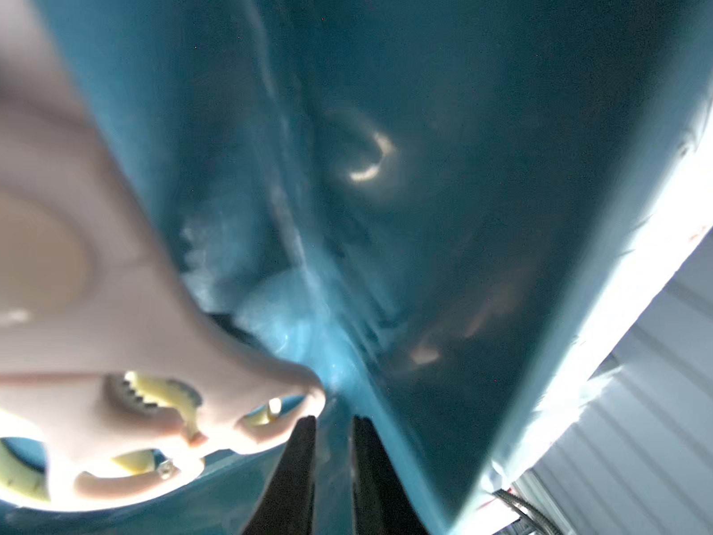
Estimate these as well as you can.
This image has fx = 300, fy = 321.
what is distance of point [678, 508] to the camera
Use mm.
Answer:
341 mm
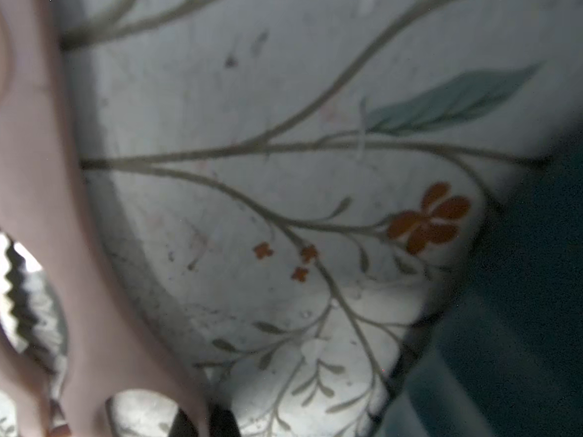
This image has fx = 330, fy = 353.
what is distance of point [190, 328] to the camera
Use mm.
Answer:
74 mm
